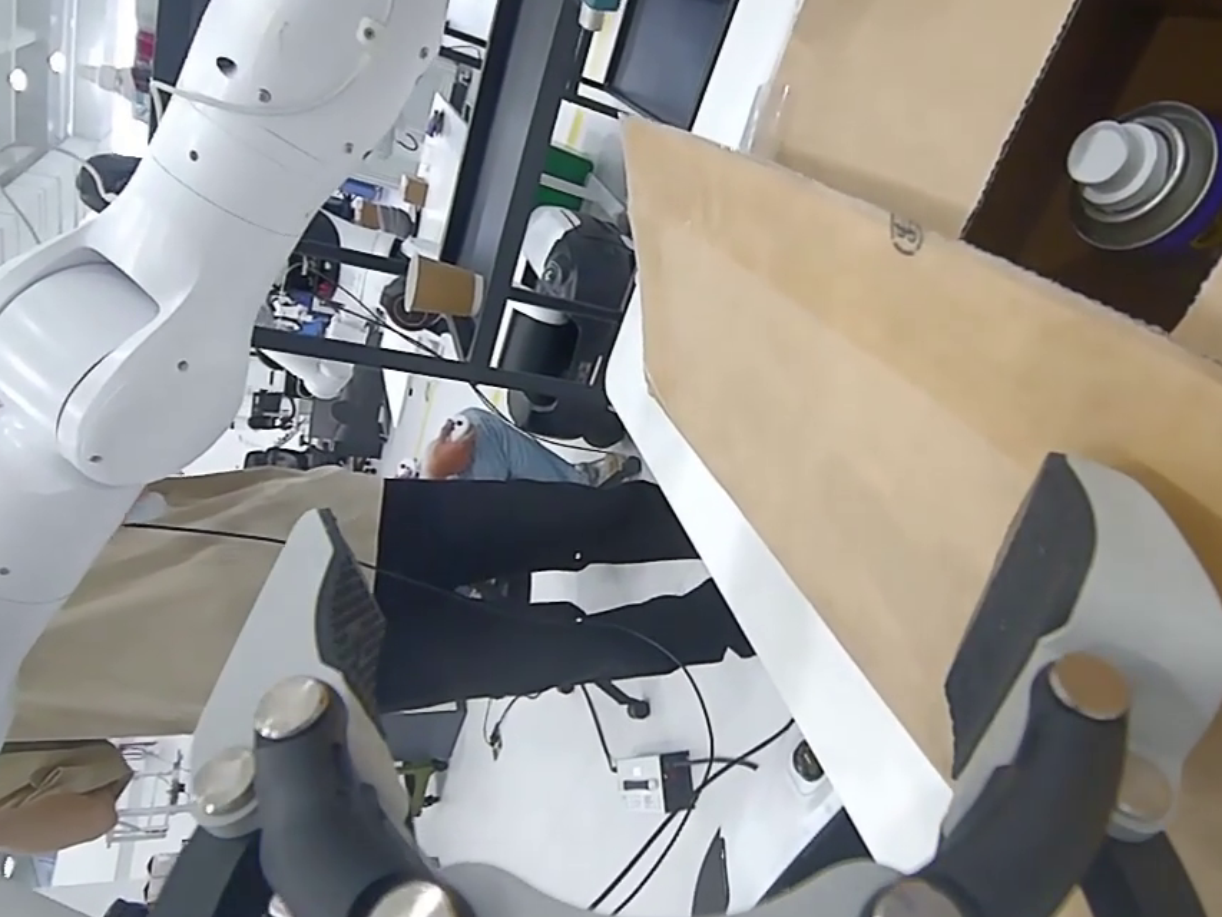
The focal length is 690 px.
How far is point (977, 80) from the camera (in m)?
0.173
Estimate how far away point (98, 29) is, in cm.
380.8
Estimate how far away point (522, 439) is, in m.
1.637
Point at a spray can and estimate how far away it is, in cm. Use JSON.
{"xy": [1162, 178], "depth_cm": 17.2}
